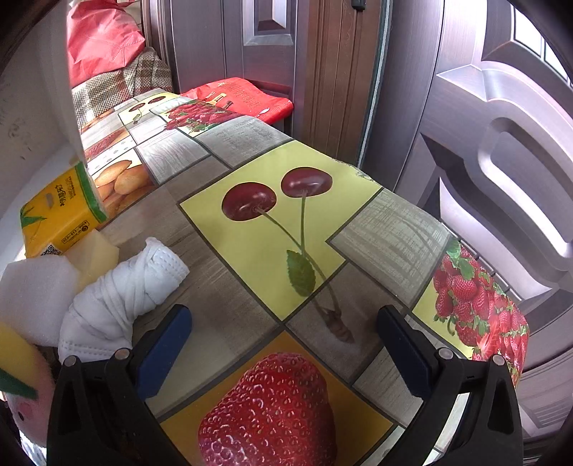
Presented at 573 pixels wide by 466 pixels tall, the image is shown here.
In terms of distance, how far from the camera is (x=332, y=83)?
0.254 metres

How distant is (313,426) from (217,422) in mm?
45

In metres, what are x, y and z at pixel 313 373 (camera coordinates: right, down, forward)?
(0.014, 0.062, 0.091)

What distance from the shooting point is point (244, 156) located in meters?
0.189

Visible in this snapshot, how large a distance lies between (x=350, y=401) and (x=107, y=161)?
0.344m

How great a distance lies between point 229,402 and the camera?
0.269ft

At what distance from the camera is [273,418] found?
7.8cm

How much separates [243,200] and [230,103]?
0.514 m

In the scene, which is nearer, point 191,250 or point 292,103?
point 191,250

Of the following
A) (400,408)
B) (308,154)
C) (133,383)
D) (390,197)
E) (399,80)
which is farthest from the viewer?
(399,80)

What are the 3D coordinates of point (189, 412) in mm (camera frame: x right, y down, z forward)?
(-46, 83, 77)

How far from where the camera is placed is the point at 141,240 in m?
0.138

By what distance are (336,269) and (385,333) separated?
0.047m

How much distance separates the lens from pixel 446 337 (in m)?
0.095

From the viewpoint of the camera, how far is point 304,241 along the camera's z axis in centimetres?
13.6

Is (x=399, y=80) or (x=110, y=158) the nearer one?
(x=110, y=158)

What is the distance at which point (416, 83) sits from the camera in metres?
0.247
